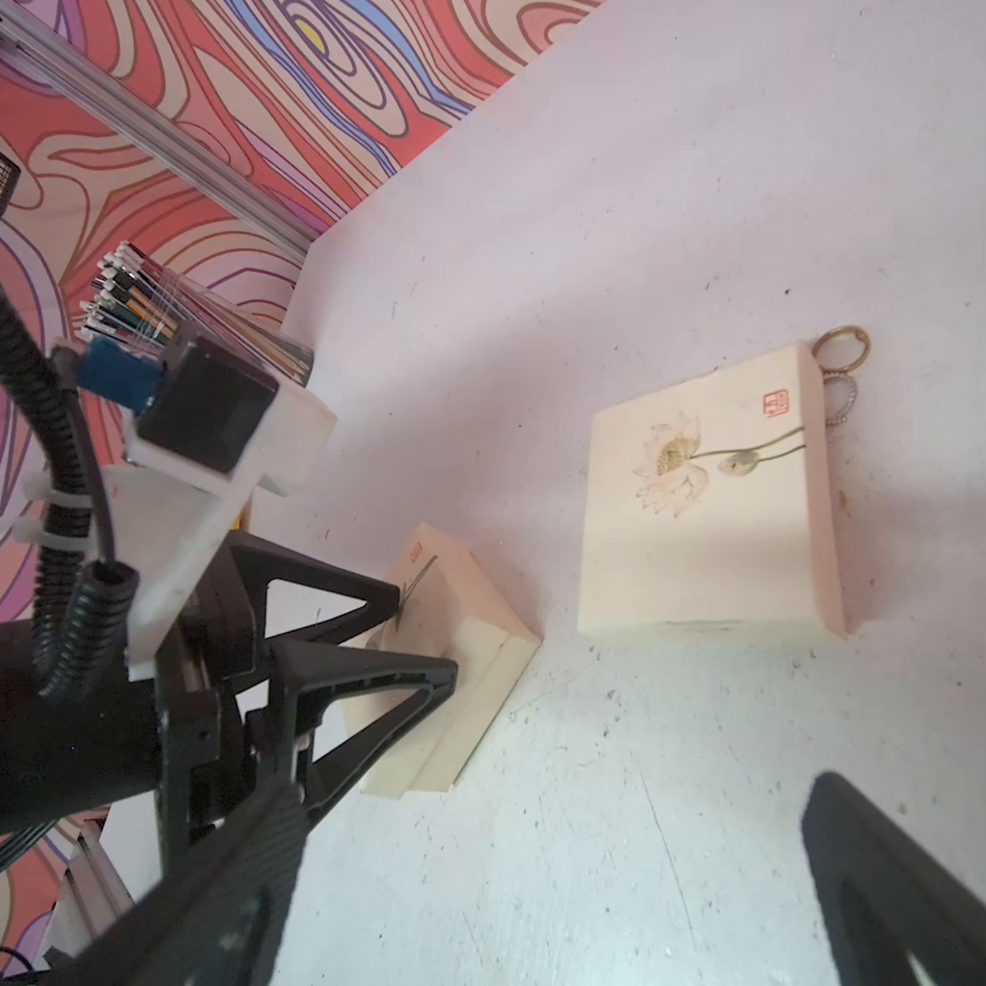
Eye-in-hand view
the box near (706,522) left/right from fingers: 0.05 metres to the right
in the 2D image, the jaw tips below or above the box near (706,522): below
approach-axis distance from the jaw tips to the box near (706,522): 0.11 metres
